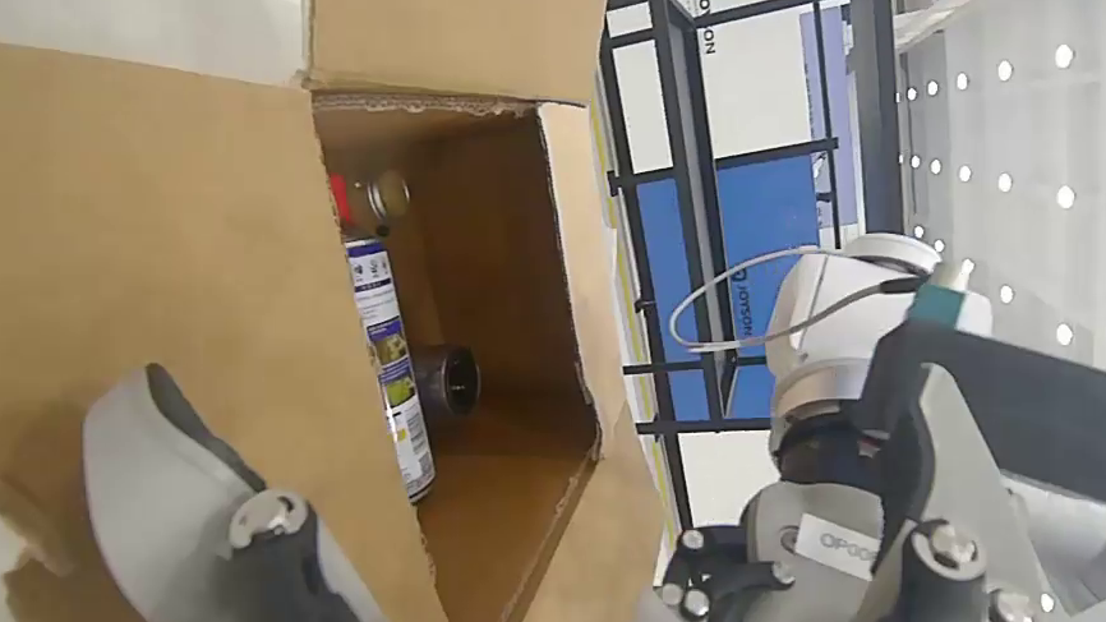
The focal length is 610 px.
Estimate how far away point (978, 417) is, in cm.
15.0
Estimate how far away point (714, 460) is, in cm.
353.9
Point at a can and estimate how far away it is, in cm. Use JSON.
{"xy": [365, 253], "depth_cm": 33.1}
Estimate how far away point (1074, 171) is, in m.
5.147
